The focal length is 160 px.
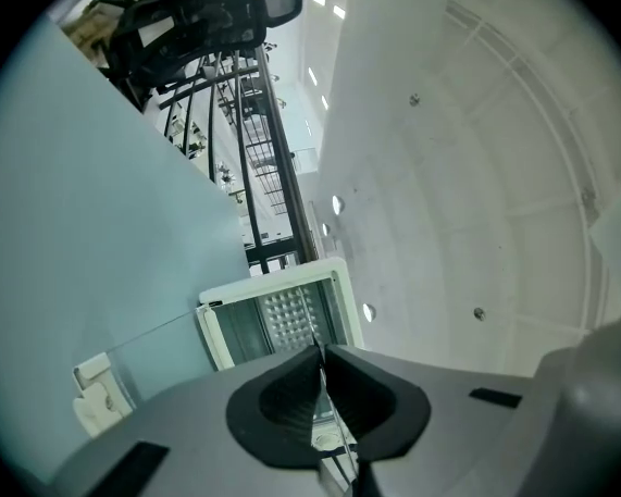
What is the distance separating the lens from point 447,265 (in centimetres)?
243.9

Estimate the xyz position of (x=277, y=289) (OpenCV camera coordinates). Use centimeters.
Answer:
(-5.1, 6.3, 24.6)

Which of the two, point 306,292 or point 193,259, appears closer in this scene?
point 193,259

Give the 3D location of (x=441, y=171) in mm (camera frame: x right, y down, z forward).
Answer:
(2108, -1322, 2155)

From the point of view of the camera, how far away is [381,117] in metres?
2.674

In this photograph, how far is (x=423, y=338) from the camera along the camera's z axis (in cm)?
317.9

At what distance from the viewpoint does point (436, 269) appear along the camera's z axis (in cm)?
269.8

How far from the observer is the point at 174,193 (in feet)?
0.801

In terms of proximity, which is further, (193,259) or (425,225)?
(425,225)

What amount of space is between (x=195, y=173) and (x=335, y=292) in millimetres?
407

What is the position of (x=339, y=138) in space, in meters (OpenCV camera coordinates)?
(0.658, -2.587, 3.486)

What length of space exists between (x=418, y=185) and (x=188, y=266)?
355.4 cm

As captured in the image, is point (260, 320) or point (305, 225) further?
point (305, 225)

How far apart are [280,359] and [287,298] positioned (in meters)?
0.416

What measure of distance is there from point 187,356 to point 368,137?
4259 millimetres

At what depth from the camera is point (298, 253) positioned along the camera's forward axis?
2.327ft

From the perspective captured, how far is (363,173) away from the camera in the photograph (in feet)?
13.233

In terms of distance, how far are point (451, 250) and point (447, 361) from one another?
2.271 m

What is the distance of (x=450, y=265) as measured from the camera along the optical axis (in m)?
2.374

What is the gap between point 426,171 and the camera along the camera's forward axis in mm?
2427

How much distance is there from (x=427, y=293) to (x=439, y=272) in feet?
1.979

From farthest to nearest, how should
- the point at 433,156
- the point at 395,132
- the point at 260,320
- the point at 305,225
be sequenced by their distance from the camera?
the point at 395,132 → the point at 433,156 → the point at 305,225 → the point at 260,320

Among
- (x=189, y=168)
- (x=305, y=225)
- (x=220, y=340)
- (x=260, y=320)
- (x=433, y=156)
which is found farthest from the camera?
(x=433, y=156)
